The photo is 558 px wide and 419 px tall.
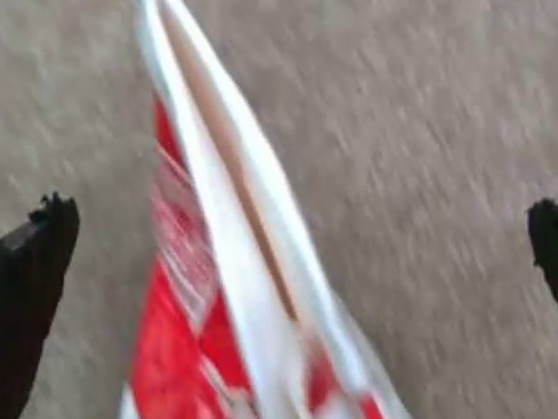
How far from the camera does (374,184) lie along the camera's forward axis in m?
0.17

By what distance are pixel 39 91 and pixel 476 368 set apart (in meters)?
0.14

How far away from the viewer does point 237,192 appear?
102 millimetres

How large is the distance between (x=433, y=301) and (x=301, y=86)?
0.06m

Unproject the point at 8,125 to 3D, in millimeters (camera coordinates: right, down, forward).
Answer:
(-76, -18, 154)

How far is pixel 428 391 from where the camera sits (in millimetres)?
155

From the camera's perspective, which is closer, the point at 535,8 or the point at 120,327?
the point at 120,327

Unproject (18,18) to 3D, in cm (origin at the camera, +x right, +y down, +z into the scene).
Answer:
(-7.7, -4.2, 16.1)

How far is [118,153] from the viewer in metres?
0.16

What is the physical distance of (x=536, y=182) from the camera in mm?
172

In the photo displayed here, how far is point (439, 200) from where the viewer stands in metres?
0.17

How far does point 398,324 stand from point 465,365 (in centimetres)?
2.1

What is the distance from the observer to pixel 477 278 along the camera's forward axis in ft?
0.54

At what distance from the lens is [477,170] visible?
0.17 metres

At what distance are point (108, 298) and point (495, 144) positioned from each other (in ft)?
0.39

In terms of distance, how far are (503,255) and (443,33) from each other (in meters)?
0.06

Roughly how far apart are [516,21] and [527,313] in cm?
7.2

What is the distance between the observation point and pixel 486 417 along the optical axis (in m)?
0.15

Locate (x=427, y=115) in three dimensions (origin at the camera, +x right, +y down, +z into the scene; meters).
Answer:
(0.045, -0.021, 0.172)
